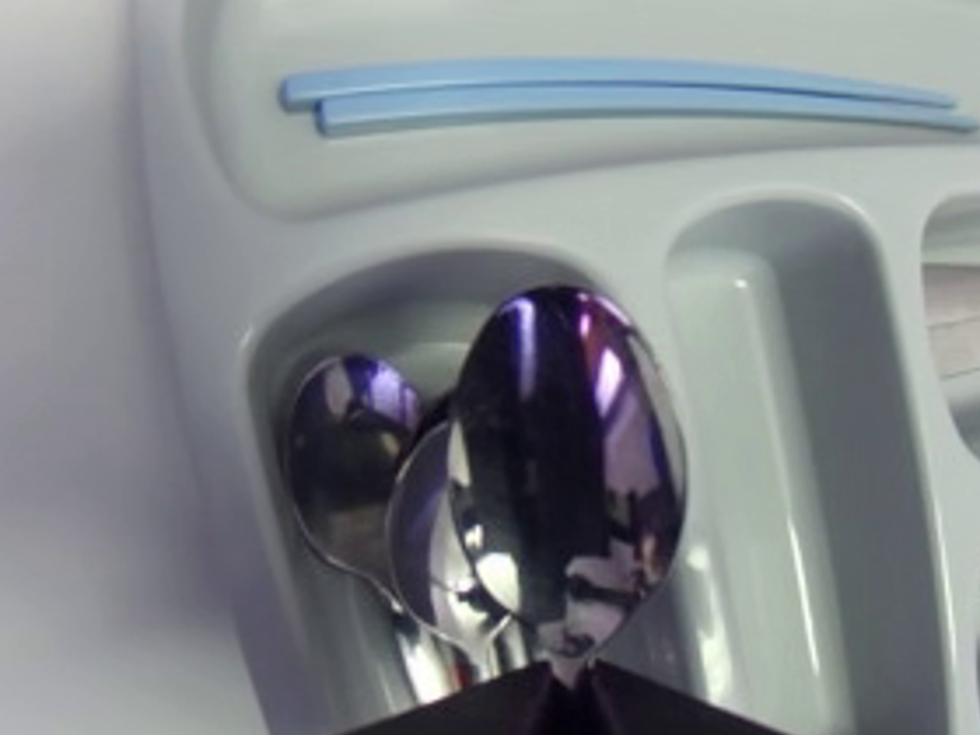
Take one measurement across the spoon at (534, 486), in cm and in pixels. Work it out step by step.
Physical size ≈ 3.1 cm
Opposite edges: (453, 486), (684, 486)
Size in the image = 684 − 453 = 231 px
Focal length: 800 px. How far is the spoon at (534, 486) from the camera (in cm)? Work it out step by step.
Depth = focal length × physical size ÷ size in the image = 800 × 3.1 ÷ 231 = 10.7 cm
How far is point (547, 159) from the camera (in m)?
0.155
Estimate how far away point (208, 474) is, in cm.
10.8
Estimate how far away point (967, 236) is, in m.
0.187
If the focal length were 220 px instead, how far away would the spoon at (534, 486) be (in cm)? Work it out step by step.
Depth = focal length × physical size ÷ size in the image = 220 × 3.1 ÷ 231 = 3.0 cm
